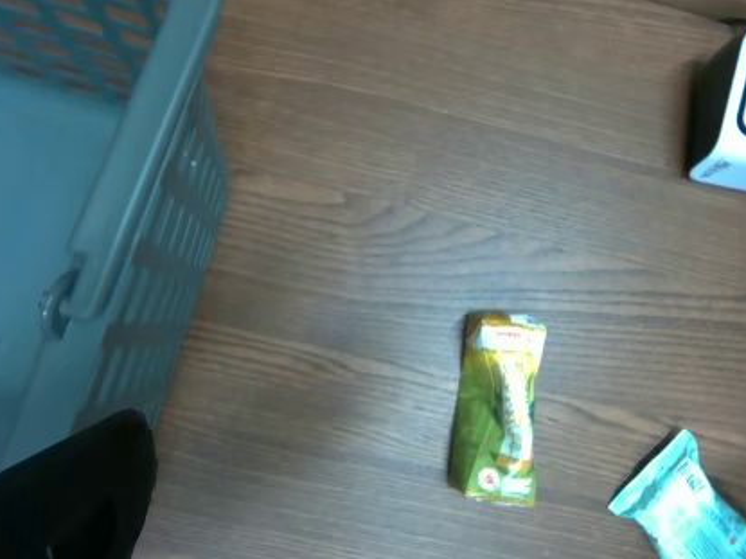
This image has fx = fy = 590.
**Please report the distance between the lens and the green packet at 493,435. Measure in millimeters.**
It's roughly 420 millimeters from the lens.

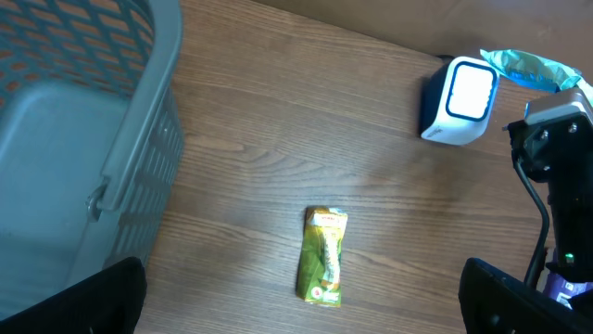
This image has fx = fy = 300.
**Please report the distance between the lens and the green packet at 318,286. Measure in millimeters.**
It's roughly 414 millimeters from the lens.

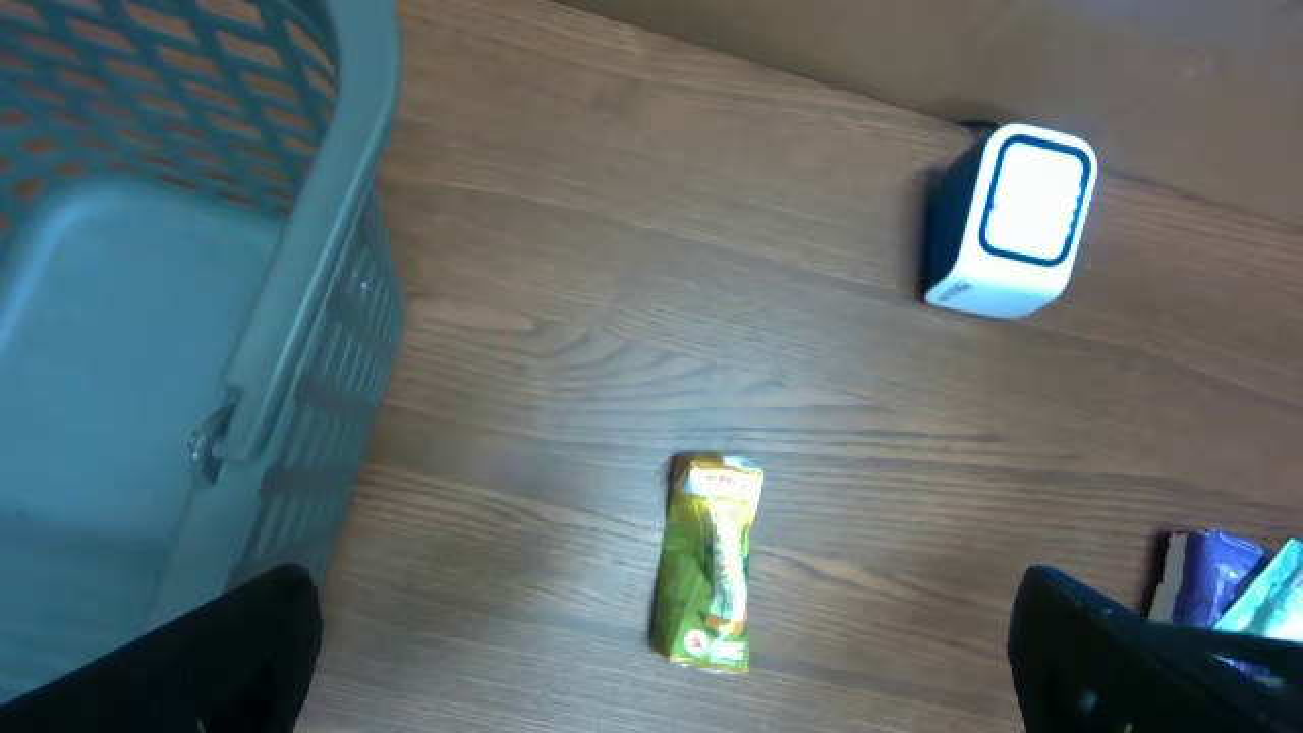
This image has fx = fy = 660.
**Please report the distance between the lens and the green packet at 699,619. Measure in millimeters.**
It's roughly 415 millimeters from the lens.

